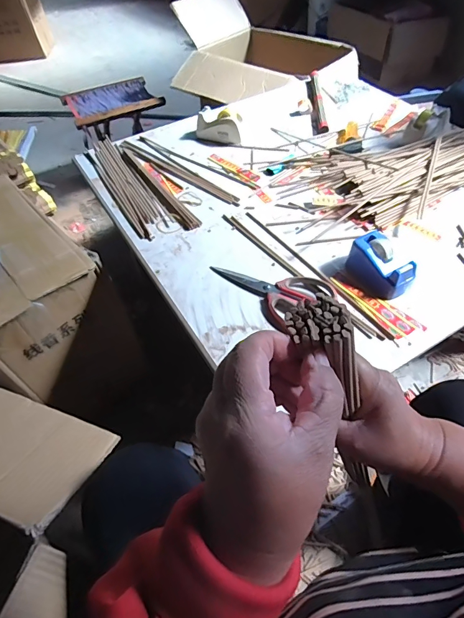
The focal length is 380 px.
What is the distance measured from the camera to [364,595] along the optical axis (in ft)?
0.704

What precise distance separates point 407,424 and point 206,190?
61.4 cm

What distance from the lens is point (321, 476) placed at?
0.580 ft

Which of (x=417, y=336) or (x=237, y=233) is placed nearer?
(x=417, y=336)

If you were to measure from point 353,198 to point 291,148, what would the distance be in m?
0.249

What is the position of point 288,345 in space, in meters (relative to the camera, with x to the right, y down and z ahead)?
(0.030, 0.020, 0.205)

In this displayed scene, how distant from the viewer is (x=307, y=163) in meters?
0.802

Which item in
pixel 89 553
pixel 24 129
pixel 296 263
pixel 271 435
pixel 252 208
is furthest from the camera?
pixel 24 129

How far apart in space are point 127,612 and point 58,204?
1.558 m

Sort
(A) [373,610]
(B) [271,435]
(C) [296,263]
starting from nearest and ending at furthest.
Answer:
(B) [271,435]
(A) [373,610]
(C) [296,263]

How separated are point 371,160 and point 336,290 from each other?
1.056ft

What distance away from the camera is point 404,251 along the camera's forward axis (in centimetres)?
64.5

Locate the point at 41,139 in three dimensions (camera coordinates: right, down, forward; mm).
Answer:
(-891, -792, 1795)

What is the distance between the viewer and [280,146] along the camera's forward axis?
860 millimetres

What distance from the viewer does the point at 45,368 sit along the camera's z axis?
766mm

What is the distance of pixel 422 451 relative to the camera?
27.4cm

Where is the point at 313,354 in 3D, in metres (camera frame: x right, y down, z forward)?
(0.043, 0.024, 0.200)

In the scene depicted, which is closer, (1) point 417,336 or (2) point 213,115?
(1) point 417,336

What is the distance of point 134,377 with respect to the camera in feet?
3.027

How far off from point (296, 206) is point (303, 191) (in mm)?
53

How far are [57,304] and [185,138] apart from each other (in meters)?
0.484

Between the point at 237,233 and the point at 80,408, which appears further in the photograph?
the point at 80,408

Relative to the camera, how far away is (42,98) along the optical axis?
2.085m
